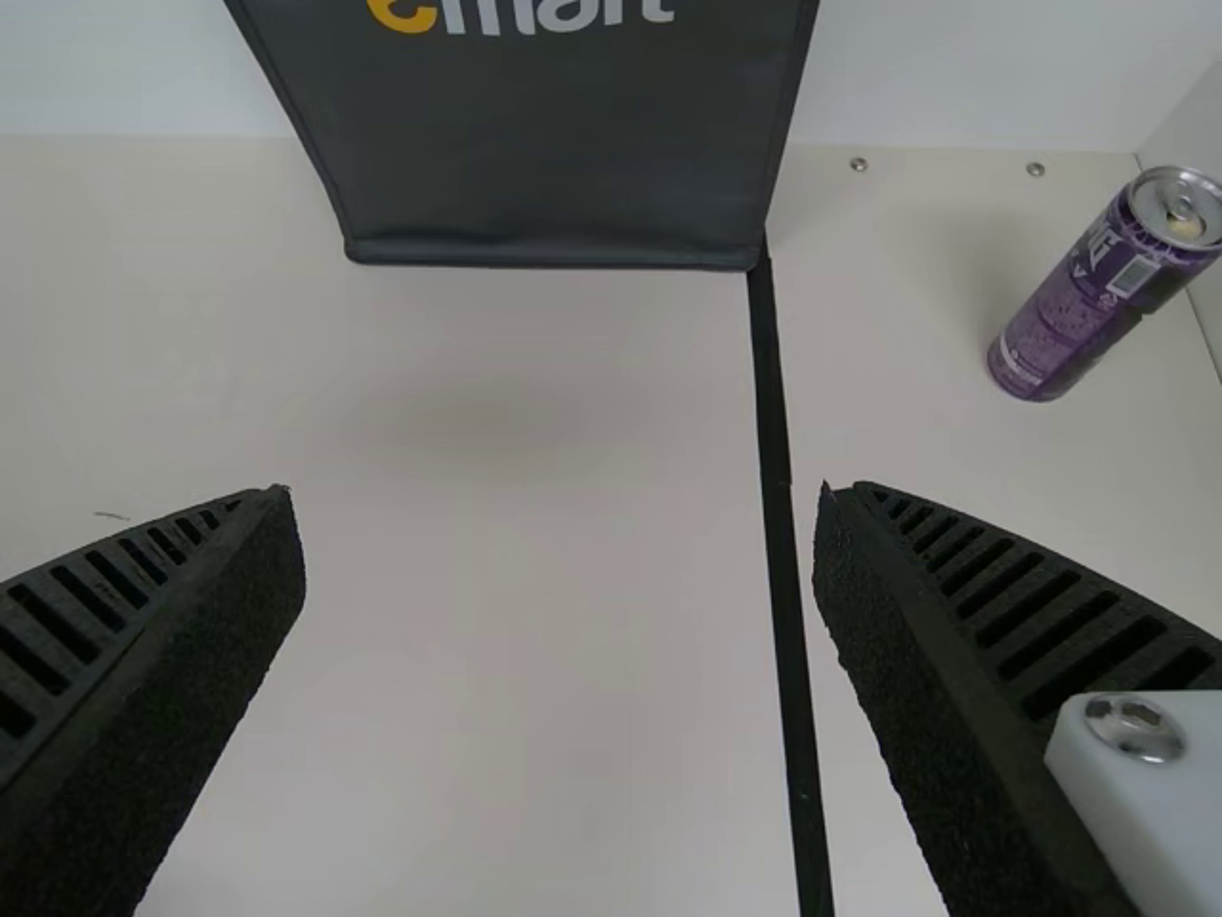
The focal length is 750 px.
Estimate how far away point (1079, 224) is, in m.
0.56
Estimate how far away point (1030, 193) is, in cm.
57.4
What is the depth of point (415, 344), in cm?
50.5
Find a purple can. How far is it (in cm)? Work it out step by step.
Location: (1096, 297)
Edges: (1075, 244), (1141, 319)
Size in the image = sqrt((1141 - 1075)**2 + (319 - 244)**2) = 100 px
Physical size ~ 5.4 cm
Depth = focal length * physical size / size in the image = 750 * 5.4 / 100 = 40.5 cm
